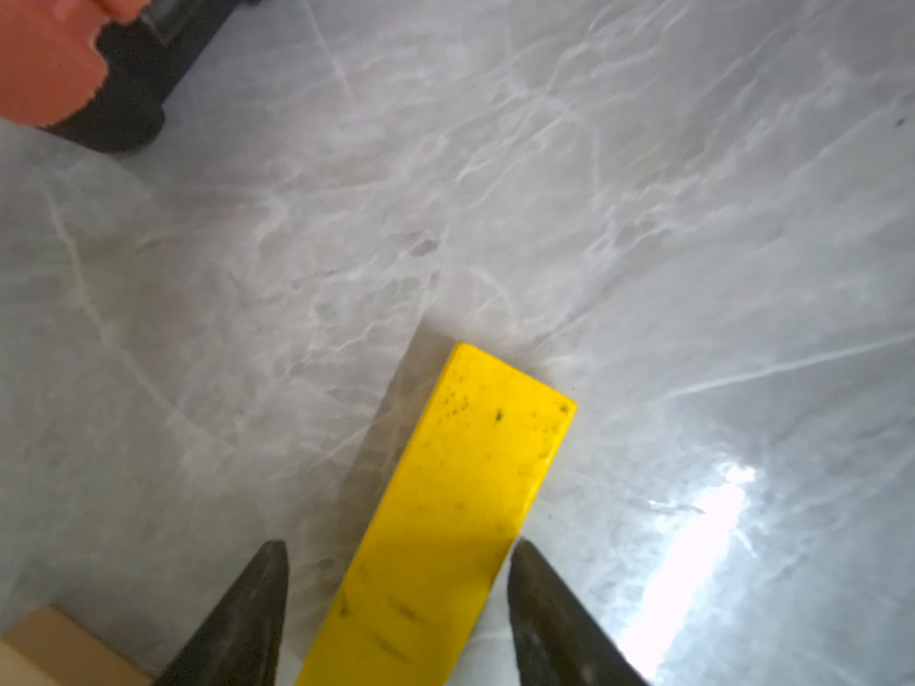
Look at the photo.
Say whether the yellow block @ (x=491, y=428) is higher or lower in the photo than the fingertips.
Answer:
In the photo, the yellow block @ (x=491, y=428) appears higher than the fingertips.
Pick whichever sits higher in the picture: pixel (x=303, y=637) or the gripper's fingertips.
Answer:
The gripper's fingertips are higher in the picture.
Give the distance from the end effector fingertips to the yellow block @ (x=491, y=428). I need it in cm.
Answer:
Around 3.7 cm, I'd say.
